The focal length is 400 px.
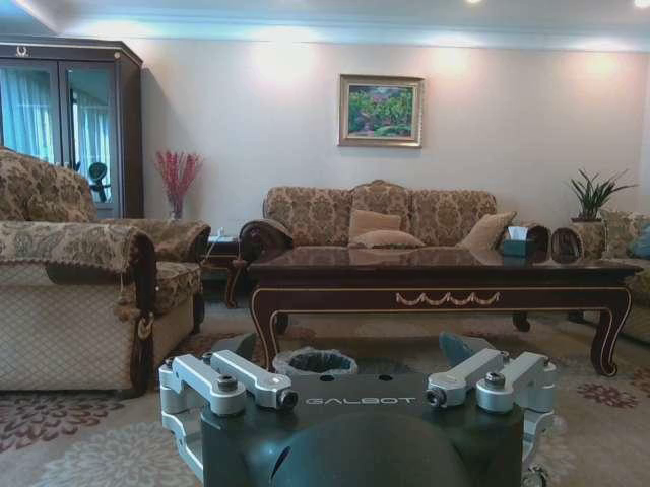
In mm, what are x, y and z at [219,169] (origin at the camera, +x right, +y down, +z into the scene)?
(-990, -735, 3708)

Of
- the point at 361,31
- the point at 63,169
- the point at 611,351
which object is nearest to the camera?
the point at 611,351

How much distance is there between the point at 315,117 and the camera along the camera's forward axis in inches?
146.47

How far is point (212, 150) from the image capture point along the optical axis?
3691 mm

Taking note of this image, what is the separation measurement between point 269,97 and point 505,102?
2233 millimetres

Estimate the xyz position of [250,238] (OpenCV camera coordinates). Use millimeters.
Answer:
(-544, -73, 2859)

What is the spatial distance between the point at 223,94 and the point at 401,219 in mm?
1982

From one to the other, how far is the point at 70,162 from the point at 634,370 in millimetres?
3996

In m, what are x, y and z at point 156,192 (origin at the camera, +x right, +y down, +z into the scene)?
(-1.568, -0.526, 3.685)

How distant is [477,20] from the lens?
3.634 metres

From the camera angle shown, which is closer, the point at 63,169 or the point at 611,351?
the point at 611,351

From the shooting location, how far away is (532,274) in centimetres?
170.8

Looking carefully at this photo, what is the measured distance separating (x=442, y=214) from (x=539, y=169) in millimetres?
1207

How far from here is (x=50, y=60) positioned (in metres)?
3.153

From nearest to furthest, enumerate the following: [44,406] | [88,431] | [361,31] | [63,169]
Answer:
1. [88,431]
2. [44,406]
3. [63,169]
4. [361,31]

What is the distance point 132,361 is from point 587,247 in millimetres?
2719

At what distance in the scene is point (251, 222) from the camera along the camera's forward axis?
2.875m

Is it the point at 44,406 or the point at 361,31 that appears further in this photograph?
the point at 361,31

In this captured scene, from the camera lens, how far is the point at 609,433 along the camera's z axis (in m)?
1.331

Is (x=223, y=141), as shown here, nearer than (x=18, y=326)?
No

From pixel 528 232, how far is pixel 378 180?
1.406 metres

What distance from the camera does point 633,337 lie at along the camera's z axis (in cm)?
225.7

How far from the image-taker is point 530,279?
172.2cm
